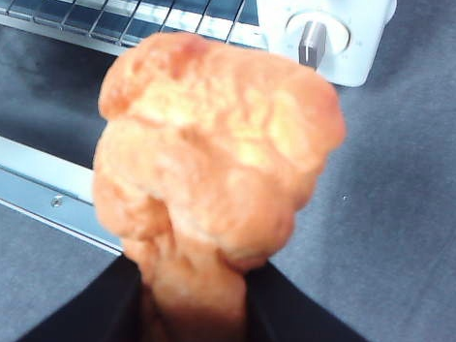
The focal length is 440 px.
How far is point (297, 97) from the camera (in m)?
0.087
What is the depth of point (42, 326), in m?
0.075
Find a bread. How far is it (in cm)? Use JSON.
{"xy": [221, 134], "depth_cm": 8.4}
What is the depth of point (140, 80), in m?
0.089
